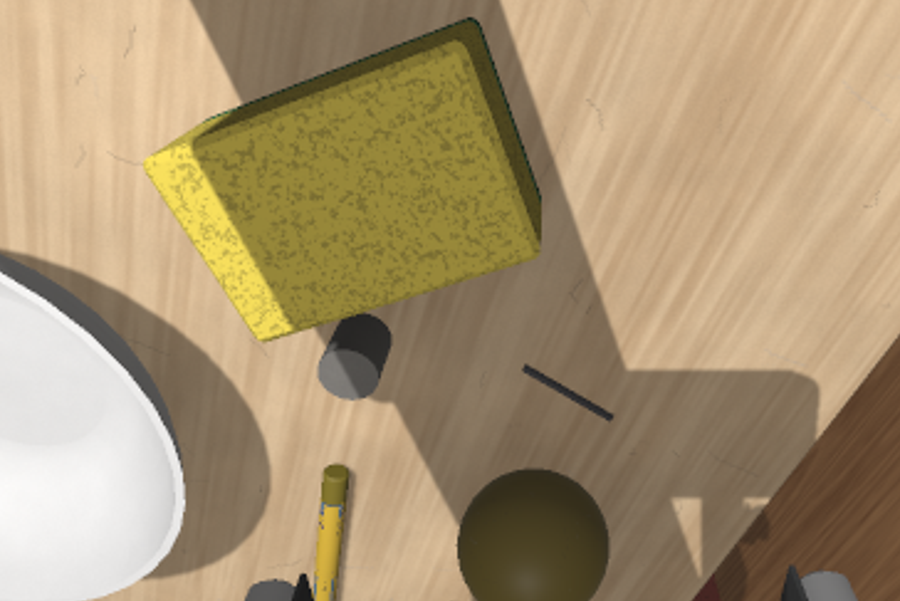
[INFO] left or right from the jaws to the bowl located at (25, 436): Left.
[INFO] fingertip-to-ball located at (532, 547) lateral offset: 3 mm to the left.
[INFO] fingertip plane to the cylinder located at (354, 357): 94 mm.
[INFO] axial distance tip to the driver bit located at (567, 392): 114 mm.
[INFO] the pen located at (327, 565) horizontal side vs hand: Left.
